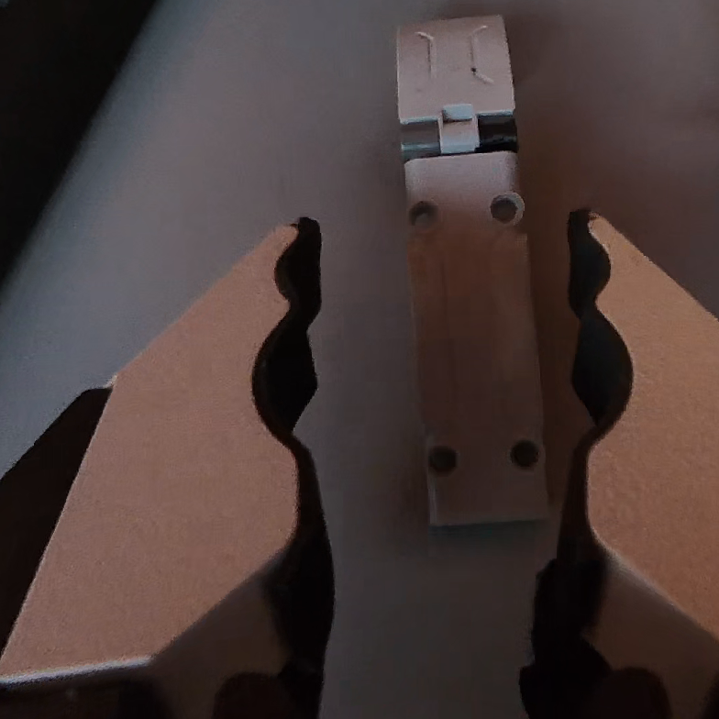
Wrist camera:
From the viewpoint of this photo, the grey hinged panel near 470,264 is 5.6 inches away.
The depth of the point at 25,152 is 7.1 inches.
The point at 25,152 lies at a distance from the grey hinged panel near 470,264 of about 4.4 inches.
